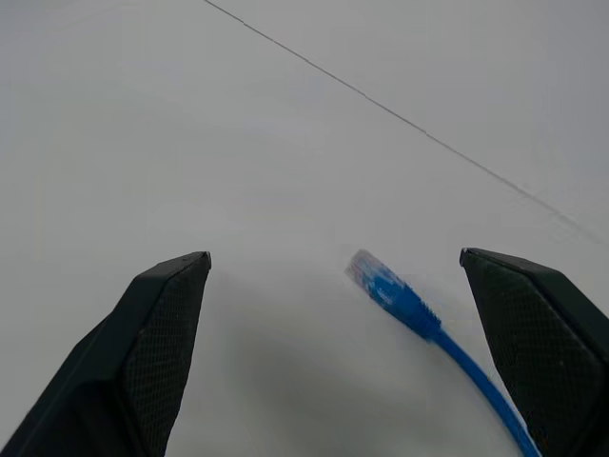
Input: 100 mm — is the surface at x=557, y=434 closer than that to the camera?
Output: Yes.
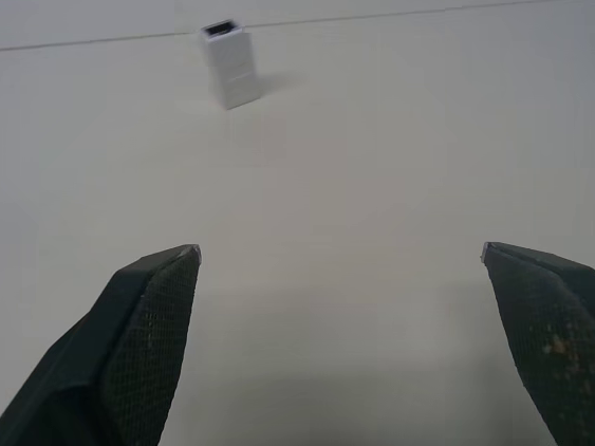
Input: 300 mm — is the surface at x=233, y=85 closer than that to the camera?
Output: Yes.
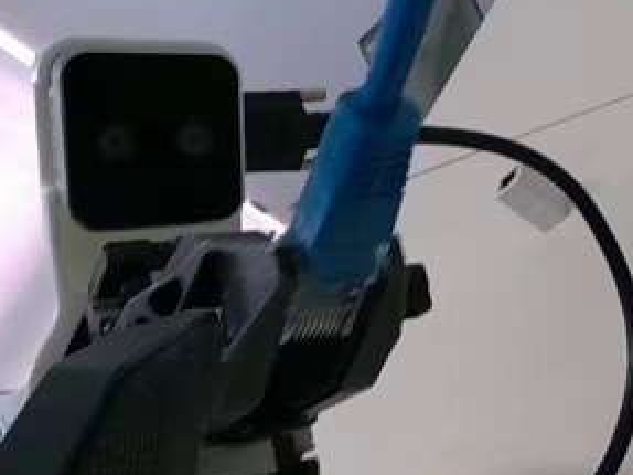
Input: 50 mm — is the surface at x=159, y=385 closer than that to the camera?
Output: No.
